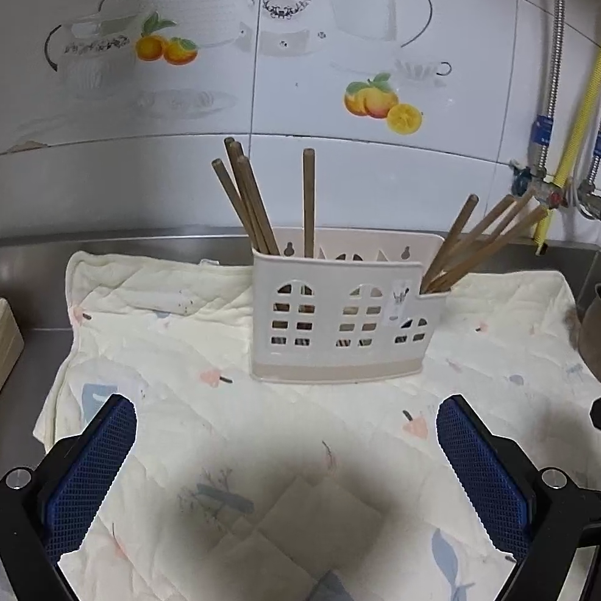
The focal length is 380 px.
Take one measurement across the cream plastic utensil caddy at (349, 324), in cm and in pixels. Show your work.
Actual size ≈ 15.5 cm
Edge pixels: (348, 381), (351, 229)
Apparent size = √((351 - 348)² + (381 - 229)²) = 152 px
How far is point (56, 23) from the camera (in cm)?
26.4
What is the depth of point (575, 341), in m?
0.46
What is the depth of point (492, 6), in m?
0.32
